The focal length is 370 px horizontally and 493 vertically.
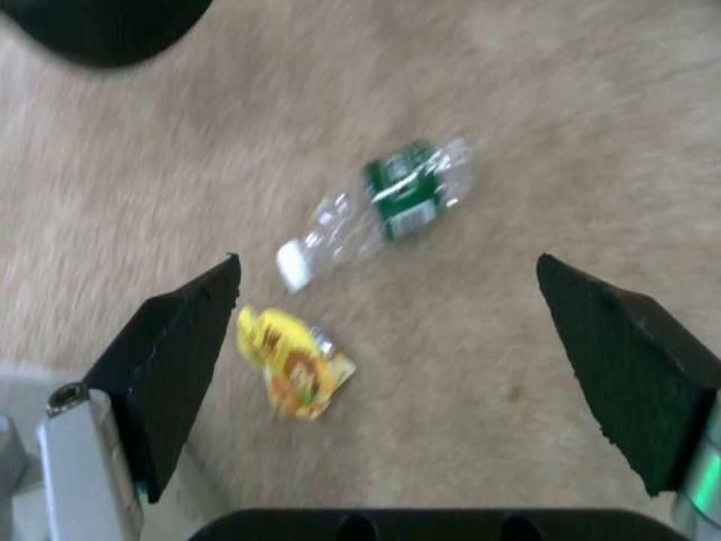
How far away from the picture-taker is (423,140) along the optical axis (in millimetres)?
300

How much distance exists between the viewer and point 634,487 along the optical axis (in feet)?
0.722

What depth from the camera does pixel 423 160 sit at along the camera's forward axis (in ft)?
0.959

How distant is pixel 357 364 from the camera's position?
0.904 feet
